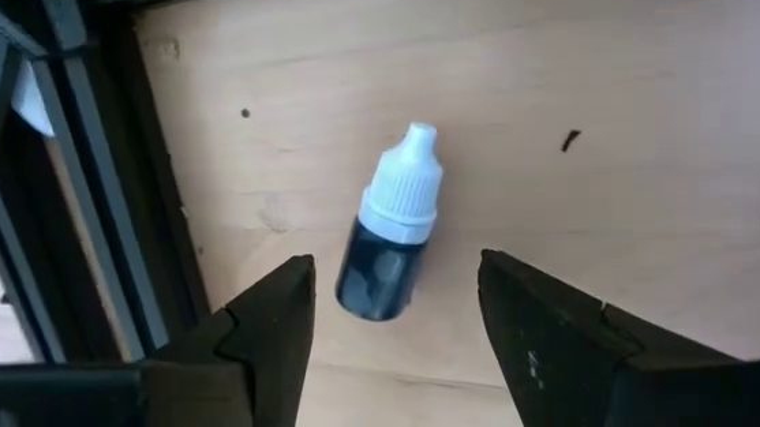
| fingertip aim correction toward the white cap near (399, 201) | right by 0.0 cm; up by 1.8 cm |
